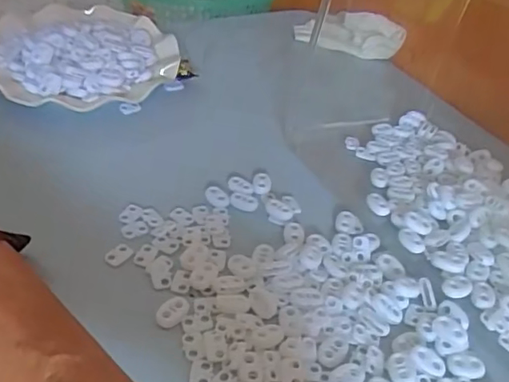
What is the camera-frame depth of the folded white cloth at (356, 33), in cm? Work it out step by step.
Opposite edges: (294, 25), (396, 53)
True size parallel to the image plane ≈ 12.2 cm
Size in the image = √((396 − 294)² + (53 − 25)²) = 106 px
Focal length ≈ 550 px
Depth = focal length × true size / size in the image = 550 × 12.2 / 106 = 63.3 cm
